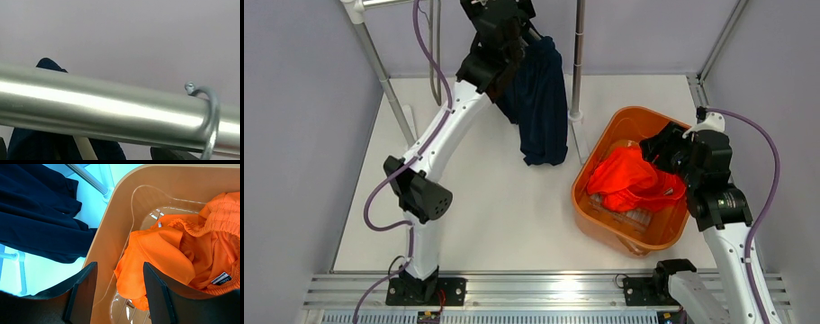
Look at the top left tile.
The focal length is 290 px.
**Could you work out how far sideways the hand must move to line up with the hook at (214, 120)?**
44 mm right

